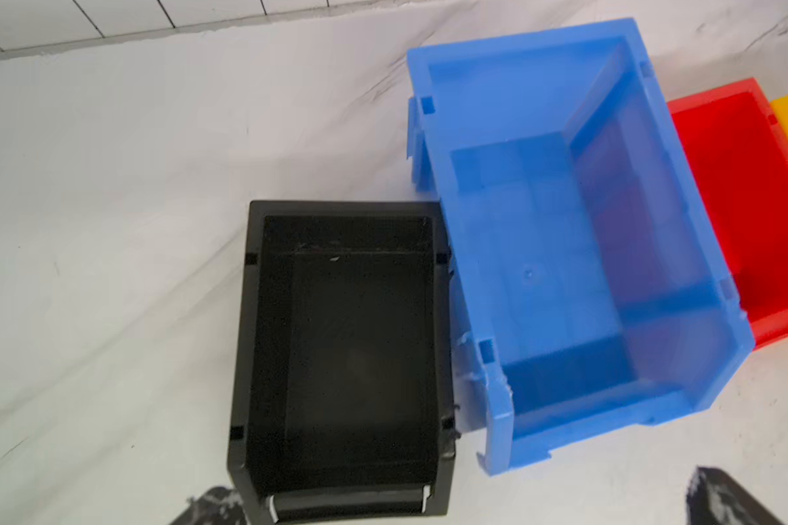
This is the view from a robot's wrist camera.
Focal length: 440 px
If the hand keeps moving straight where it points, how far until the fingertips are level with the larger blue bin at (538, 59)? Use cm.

For the fingertips to be even with the larger blue bin at (538, 59), the arm must advance 24 centimeters.

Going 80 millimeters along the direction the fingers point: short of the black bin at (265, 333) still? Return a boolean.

true

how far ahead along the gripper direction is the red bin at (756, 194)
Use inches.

Ignoring sideways offset, the red bin at (756, 194) is ahead of the fingertips along the approach axis by 10 inches.

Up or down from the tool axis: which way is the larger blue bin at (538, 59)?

For pointing at the larger blue bin at (538, 59), the required vertical shift in the gripper frame is up.

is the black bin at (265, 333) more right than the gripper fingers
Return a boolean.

false

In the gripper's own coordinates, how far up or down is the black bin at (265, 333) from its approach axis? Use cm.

The up/down move of the end effector in its own frame that lines it up with the black bin at (265, 333) is 7 centimeters down.

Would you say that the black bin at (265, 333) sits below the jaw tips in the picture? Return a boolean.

False.

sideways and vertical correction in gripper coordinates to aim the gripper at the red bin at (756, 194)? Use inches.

In gripper coordinates, pointing the fingers straight at the red bin at (756, 194) calls for a shift of 9 inches to the right and 1 inch down.

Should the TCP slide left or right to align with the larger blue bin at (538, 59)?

To line up with the larger blue bin at (538, 59), the gripper must shift right.

